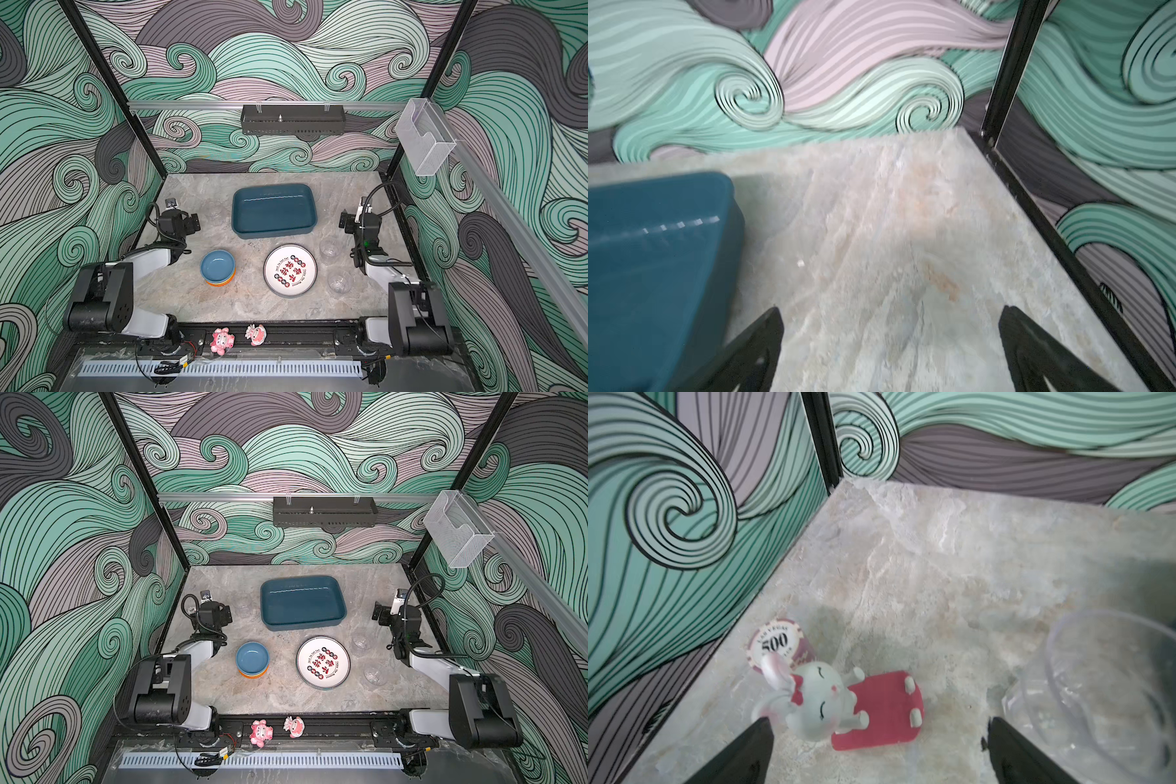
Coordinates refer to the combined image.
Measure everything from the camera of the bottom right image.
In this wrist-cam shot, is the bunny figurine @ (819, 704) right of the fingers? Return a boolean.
false
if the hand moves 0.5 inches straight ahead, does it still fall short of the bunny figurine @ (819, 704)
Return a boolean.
true
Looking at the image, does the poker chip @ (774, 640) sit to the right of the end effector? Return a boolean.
false
